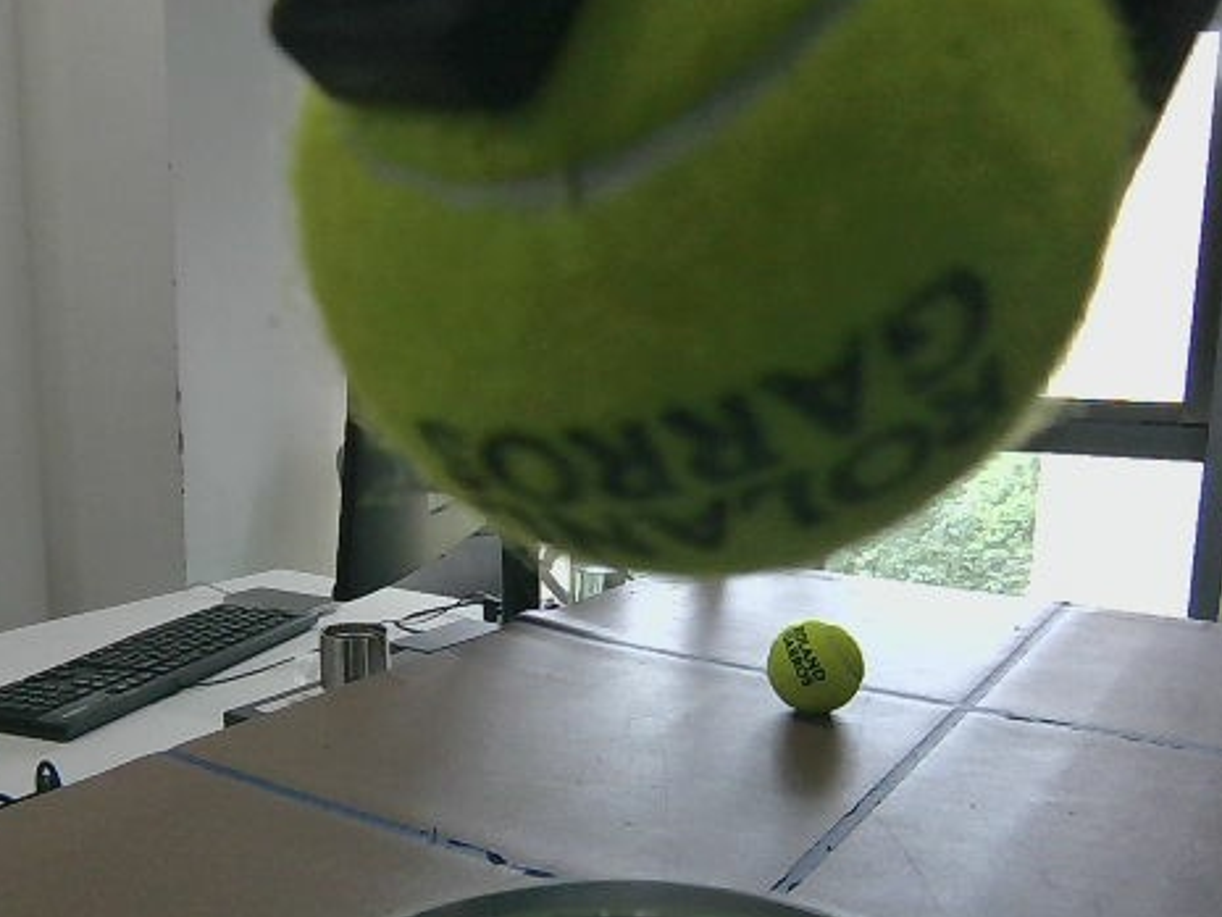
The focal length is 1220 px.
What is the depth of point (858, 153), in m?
0.129
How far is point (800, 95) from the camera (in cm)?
12.6
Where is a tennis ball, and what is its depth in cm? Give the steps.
Pixel: (815, 663)
Edge pixels: (768, 667), (863, 667)
Apparent size = 863 - 768 = 95 px
Physical size ~ 6.6 cm
Distance from the camera = focal length * physical size / apparent size = 1220 * 6.6 / 95 = 84.8 cm
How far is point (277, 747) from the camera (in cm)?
80.5
